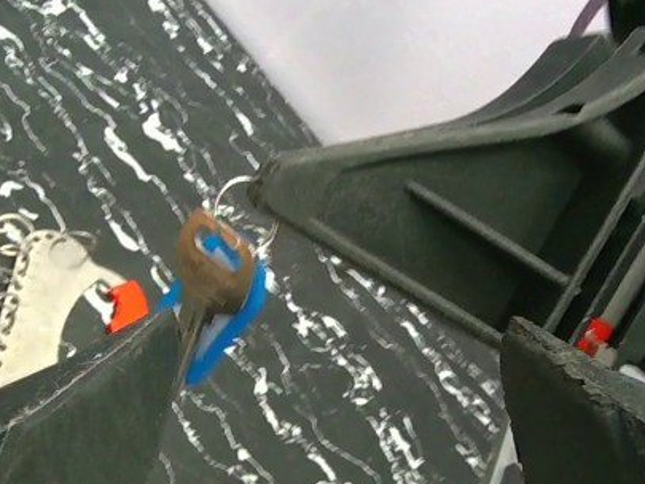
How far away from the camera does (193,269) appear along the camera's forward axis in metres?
0.148

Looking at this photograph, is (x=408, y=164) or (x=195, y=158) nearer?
(x=408, y=164)

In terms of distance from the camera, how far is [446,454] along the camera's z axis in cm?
54.1

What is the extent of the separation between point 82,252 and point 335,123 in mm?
429

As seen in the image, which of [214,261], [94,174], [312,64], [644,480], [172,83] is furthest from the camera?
[312,64]

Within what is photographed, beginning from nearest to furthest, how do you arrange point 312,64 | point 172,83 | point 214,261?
point 214,261 < point 172,83 < point 312,64

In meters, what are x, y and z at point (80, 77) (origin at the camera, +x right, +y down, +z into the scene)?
(-0.192, -0.131, 0.504)

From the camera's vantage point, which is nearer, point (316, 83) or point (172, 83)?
point (172, 83)

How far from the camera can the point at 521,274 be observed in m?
0.163

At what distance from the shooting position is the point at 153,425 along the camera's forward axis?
5.21 inches

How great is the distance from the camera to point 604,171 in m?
0.163

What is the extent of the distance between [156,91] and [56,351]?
0.961 ft

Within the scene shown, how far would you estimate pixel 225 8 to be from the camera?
2.502 ft

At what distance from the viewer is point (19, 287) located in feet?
1.157

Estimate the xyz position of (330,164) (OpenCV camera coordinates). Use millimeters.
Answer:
(2, -18, 147)

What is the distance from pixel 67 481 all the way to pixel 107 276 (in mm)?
325

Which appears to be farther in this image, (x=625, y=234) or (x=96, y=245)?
(x=96, y=245)

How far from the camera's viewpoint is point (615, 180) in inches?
6.30

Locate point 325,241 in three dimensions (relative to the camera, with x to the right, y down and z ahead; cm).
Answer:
(0.1, 0.0, 14.9)

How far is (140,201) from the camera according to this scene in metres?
0.468

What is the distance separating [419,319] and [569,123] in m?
0.512

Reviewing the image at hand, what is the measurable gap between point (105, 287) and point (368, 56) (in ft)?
1.488

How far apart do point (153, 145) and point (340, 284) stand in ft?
0.677
